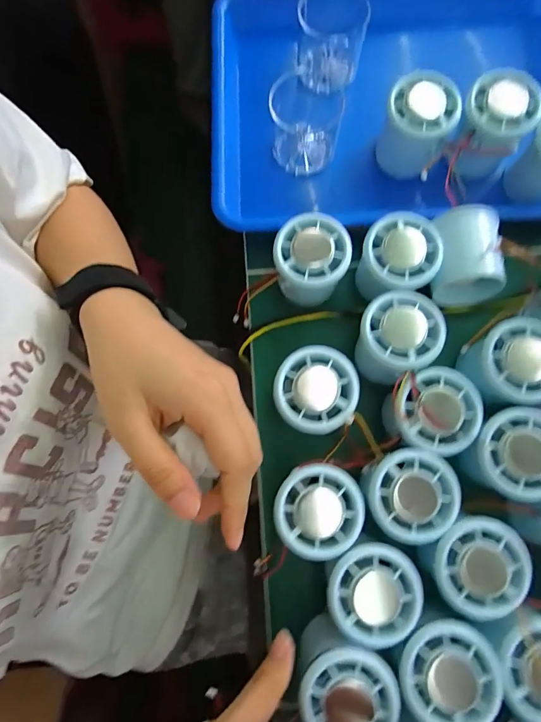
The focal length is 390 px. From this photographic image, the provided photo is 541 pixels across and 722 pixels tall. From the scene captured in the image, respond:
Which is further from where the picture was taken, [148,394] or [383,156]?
[383,156]

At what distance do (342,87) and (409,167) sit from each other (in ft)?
0.32

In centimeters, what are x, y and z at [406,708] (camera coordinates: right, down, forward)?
(8.1, 20.8, 23.6)

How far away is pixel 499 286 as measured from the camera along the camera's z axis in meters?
0.31

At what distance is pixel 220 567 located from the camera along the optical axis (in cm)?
45.1

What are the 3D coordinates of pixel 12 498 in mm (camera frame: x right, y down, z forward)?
(-160, 85, 244)

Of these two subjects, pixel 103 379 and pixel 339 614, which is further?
pixel 339 614

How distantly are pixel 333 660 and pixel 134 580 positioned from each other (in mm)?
231

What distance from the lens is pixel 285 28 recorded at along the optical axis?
1.263 feet

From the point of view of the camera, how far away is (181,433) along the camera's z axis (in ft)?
0.69

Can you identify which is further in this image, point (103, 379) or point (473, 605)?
point (473, 605)

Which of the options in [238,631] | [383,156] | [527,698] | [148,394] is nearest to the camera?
[148,394]

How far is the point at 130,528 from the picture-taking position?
1.231 ft

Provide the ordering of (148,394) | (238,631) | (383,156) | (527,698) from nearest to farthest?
(148,394), (527,698), (383,156), (238,631)

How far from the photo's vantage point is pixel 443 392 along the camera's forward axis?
0.27 meters

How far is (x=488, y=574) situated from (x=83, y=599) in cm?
32.1

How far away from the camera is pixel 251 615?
0.44m

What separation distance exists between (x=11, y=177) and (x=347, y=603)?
34.6 centimetres

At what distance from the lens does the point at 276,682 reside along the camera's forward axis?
23.1cm

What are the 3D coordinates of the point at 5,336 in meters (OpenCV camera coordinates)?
(-0.152, -0.014, 0.226)

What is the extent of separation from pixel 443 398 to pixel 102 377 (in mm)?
216

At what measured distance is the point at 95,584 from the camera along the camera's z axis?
13.74 inches

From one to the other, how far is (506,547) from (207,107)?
124.5cm
